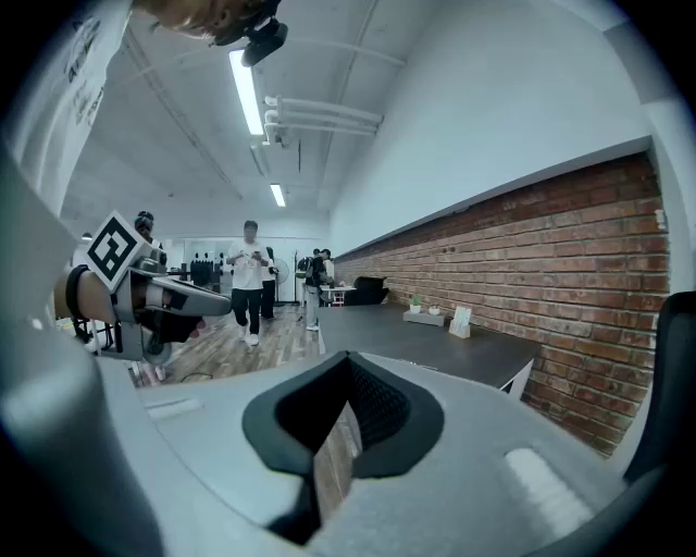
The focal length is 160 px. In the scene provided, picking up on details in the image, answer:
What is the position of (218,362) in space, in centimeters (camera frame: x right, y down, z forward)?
(-151.6, 102.4, 149.2)

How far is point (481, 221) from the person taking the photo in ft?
2.358

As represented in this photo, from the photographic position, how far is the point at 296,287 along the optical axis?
459.3 cm

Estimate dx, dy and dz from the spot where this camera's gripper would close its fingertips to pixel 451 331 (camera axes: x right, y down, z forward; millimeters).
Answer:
(509, 222, 599)

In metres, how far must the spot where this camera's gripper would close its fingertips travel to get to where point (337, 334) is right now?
0.718

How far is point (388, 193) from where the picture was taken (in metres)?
1.429

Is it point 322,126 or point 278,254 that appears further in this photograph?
point 278,254

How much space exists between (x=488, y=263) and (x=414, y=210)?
2.009 ft

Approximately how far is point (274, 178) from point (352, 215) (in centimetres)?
199.6

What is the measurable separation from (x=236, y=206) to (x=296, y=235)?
6.678ft

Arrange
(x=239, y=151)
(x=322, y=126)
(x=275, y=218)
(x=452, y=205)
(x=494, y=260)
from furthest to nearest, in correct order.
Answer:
(x=275, y=218) → (x=239, y=151) → (x=322, y=126) → (x=452, y=205) → (x=494, y=260)

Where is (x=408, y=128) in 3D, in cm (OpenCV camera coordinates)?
(47.4, -115.7, 101.6)

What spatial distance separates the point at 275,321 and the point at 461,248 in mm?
3358

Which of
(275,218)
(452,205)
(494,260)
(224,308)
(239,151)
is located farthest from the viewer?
(275,218)

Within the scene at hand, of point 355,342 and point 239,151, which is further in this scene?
point 239,151

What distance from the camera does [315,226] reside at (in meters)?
4.742

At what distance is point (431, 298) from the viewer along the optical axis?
112.8cm

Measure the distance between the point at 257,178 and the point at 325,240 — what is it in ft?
8.036

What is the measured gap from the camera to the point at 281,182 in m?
3.252

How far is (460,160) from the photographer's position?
2.150 feet

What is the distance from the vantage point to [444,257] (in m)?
1.002

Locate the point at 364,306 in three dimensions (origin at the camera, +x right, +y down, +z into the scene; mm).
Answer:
(142, 275, 1422)

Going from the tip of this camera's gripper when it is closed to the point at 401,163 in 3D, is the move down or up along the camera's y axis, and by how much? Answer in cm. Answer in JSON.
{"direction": "up", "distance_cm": 96.5}

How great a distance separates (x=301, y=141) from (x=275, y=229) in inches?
112.79

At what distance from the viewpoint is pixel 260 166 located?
2.194 m

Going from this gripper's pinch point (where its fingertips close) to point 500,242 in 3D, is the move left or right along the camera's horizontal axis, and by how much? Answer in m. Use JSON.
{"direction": "right", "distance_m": 0.740}

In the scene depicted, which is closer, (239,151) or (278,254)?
(239,151)
